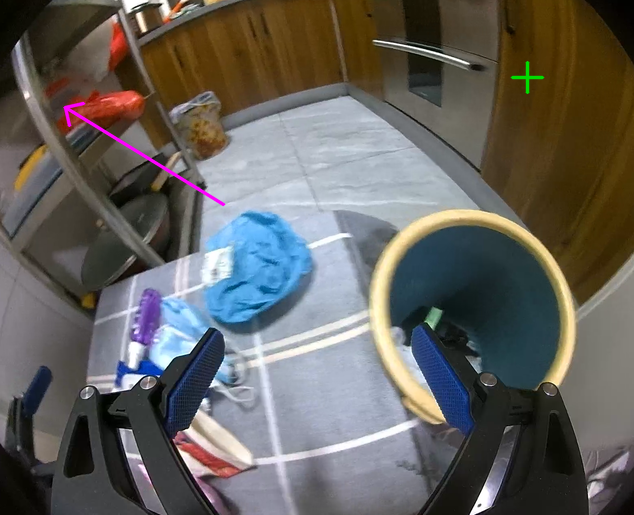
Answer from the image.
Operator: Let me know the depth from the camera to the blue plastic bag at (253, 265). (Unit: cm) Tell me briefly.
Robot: Looks like 32.7 centimetres.
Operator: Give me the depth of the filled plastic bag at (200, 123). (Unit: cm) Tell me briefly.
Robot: Roughly 94.7 centimetres from the viewpoint.
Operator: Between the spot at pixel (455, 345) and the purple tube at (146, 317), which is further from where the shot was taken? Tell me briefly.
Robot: the spot at pixel (455, 345)
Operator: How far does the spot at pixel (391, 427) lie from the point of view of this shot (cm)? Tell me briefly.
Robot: About 18.6 centimetres.
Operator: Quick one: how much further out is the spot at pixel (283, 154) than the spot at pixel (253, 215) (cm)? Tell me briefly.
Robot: The spot at pixel (283, 154) sits 58.6 centimetres further back.
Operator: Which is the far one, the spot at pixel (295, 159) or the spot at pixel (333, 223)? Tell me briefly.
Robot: The spot at pixel (295, 159) is the more distant one.
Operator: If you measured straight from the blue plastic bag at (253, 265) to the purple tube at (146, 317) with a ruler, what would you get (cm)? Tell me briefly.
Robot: My estimate is 18.2 centimetres.
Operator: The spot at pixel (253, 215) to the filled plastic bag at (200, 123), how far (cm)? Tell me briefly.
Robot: It comes to 91.6 centimetres.
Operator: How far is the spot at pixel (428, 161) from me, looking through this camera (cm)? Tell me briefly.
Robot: Close to 77.3 centimetres.
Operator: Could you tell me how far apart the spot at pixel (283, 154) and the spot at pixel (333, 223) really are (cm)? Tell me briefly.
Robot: Looks like 72.8 centimetres.
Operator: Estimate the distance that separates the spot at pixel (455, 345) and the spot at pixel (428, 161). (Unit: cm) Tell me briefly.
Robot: The distance is about 65.3 centimetres.
